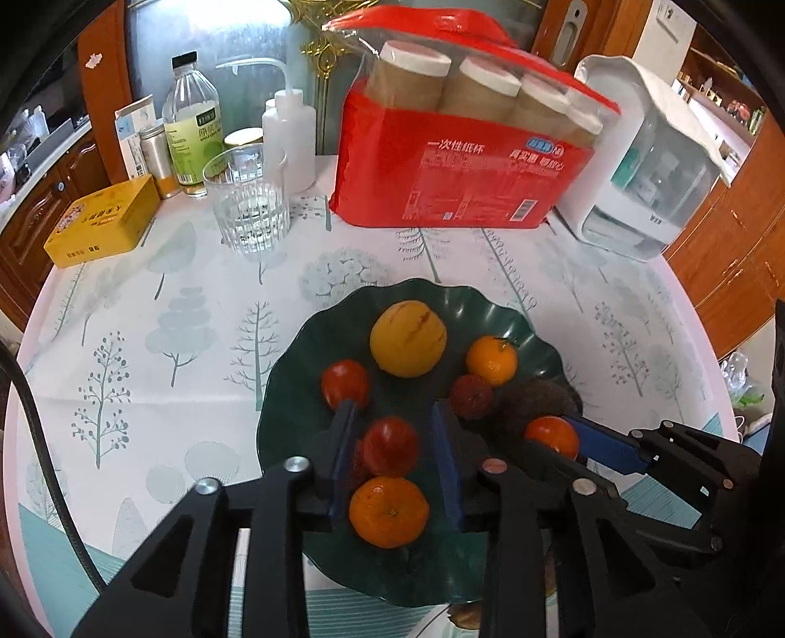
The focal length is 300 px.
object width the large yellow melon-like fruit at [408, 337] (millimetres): 50
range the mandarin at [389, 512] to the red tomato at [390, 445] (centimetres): 3.8
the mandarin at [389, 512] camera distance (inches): 5.6
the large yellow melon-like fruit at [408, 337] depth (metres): 0.187
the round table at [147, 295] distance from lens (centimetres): 22.6
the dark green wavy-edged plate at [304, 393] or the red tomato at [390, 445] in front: red tomato
